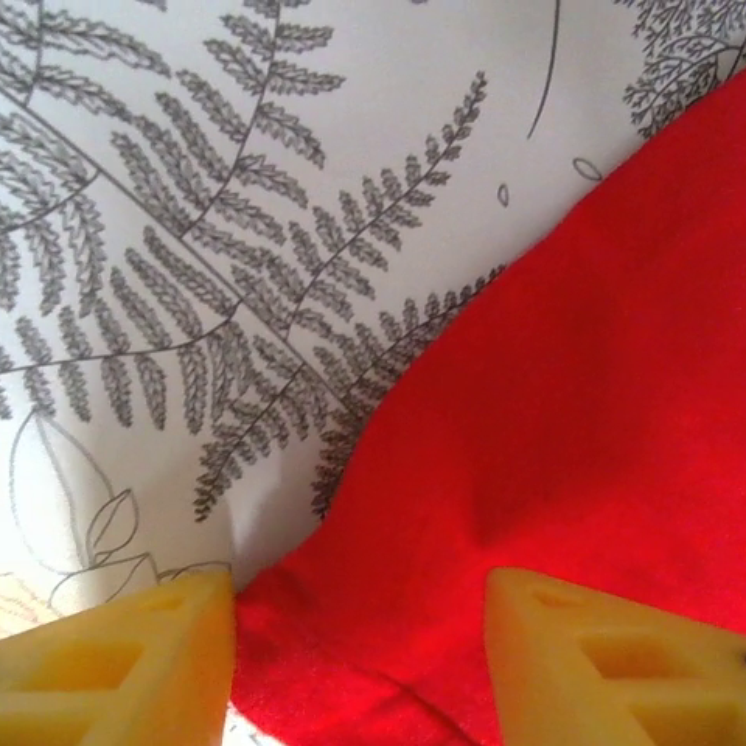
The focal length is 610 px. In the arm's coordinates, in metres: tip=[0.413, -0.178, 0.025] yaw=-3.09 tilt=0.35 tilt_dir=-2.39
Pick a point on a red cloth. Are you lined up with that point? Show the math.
Red cloth: pixel (617, 426)
Spot straight below the gripper: (354, 584)
Offset right in the picture ~ 0.044 m
Offset up in the picture ~ 0.023 m
Picture right, in the arm's axes = (cos(yaw), sin(yaw)) = (cos(-3.09), sin(-3.09)) = (-0.999, -0.052)
Picture up, in the arm's axes = (-sin(yaw), cos(yaw)) = (0.052, -0.999)
Move = offset right * picture right + offset up * picture up = 0.044 * (-0.999, -0.052) + 0.023 * (0.052, -0.999) = (-0.043, -0.025) m
Goal = tip + move = (0.413, -0.178) + (-0.043, -0.025) = (0.370, -0.203) m
Length of the move = sqrt((-0.043)**2 + (-0.025)**2) = 0.050 m
Lined up (within 0.02 m)? 0.050 >= 0.02, so no
